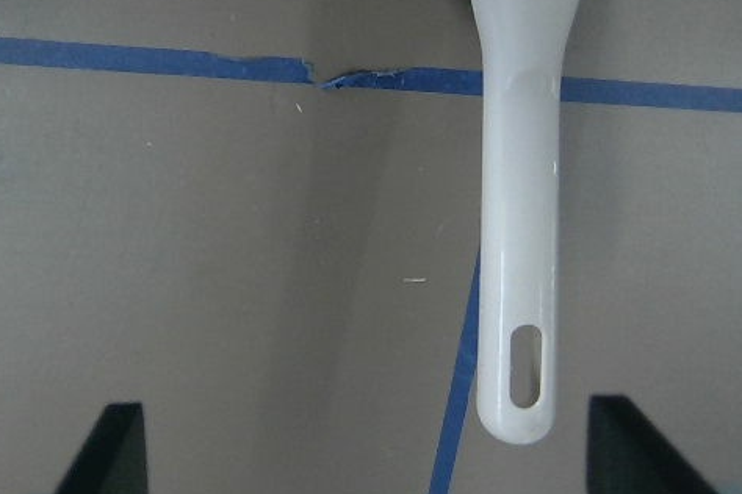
Seen from the hand camera, aiming at the cream brush seen at (525, 169) calls for a shift up.
The horizontal offset in the image from the tool tip to the cream brush seen at (525, 169) is 5 centimetres right.
Along where the gripper points, the separation between its tips and the cream brush seen at (525, 169) is 7 centimetres.
